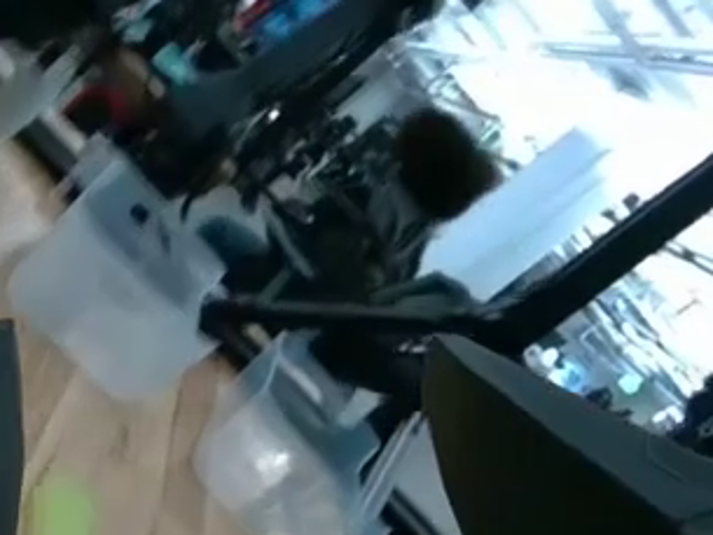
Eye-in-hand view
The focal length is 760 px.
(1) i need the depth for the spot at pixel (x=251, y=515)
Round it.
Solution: 22 inches
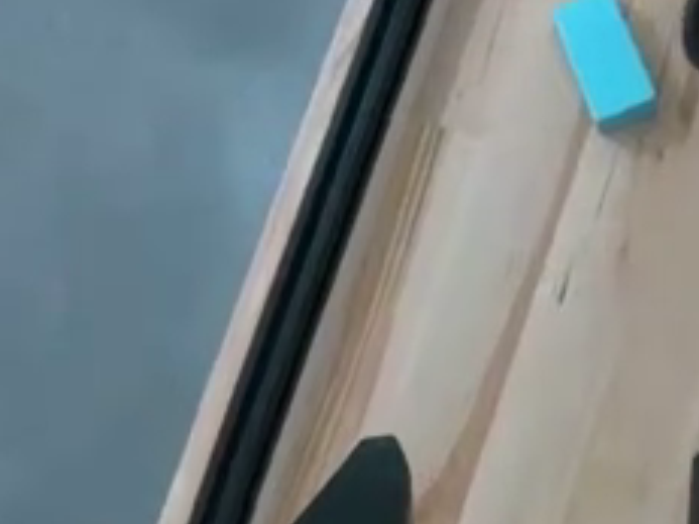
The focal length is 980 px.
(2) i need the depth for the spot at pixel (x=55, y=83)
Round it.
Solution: 69 inches
